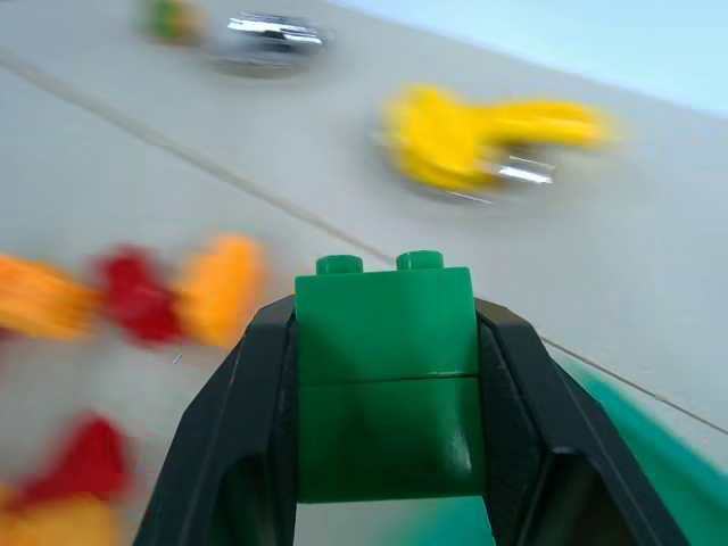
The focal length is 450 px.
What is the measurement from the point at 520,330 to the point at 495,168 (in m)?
0.30

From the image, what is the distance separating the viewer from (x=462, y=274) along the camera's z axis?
0.271ft

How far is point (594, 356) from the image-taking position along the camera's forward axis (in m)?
0.25

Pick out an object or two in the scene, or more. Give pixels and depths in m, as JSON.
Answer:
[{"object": "green block", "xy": [385, 375], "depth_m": 0.077}]

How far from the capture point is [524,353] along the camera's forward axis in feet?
0.23

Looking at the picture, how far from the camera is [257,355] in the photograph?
6.8 centimetres

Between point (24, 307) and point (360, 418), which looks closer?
point (360, 418)

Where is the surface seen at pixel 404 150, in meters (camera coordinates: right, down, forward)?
(0.036, -0.094, 0.347)

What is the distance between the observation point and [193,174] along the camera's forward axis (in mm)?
378

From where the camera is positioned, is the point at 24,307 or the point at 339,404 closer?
the point at 339,404

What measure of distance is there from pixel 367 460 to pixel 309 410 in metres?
0.01

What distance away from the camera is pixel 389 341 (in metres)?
0.08

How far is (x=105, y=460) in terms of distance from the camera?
0.20 meters

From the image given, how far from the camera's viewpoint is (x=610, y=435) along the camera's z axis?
0.193 feet

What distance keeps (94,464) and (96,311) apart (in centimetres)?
9.0

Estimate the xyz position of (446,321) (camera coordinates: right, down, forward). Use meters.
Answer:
(0.016, 0.009, 0.080)

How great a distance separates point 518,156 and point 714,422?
0.741 feet

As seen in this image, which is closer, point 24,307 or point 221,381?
point 221,381
